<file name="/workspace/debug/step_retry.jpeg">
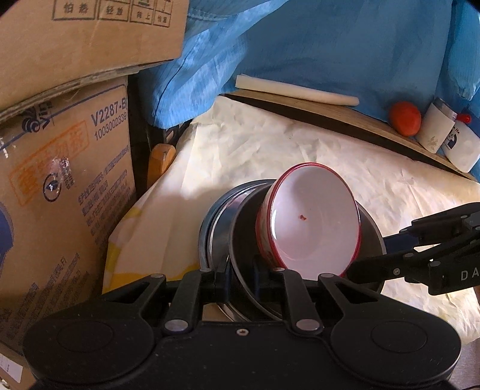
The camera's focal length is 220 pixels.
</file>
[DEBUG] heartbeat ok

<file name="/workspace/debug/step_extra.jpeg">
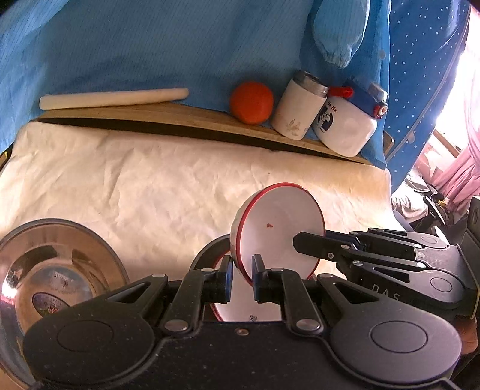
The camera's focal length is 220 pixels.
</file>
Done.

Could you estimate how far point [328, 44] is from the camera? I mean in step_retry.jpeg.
0.291 metres
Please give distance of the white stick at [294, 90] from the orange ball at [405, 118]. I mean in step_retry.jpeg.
0.224 metres
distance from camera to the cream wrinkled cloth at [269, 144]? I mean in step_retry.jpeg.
0.344 metres
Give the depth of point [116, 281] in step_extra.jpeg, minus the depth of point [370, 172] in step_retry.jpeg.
-0.184 metres
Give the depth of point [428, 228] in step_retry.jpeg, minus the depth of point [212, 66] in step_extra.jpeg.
-0.152 metres
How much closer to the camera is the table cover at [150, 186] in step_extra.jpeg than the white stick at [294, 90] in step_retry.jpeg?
0.045 metres
